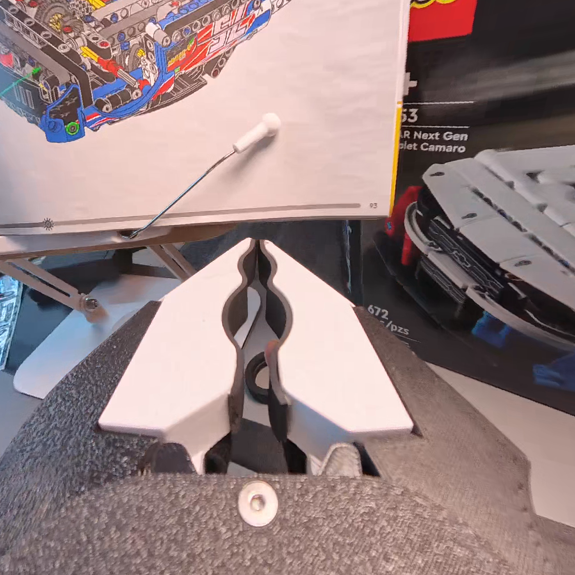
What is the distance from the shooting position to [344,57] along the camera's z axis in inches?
5.49

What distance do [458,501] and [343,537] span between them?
0.85 inches

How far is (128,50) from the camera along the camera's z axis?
5.54 inches

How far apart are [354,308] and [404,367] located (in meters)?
0.022

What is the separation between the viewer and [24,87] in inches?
5.67

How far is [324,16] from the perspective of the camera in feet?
0.441

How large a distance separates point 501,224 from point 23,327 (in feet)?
1.544

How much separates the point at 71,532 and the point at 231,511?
0.022 m

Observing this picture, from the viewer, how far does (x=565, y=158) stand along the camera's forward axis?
5.60 inches

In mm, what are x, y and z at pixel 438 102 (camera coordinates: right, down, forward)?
(66, -83, 151)

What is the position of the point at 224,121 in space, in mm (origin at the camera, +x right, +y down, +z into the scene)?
(-31, -80, 153)

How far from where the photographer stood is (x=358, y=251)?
244 millimetres

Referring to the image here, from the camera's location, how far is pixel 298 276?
4.25 inches

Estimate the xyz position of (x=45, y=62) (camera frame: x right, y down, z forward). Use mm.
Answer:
(-114, -106, 141)

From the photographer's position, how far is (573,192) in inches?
5.86

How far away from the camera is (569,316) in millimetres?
186

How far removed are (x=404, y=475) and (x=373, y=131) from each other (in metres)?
0.138
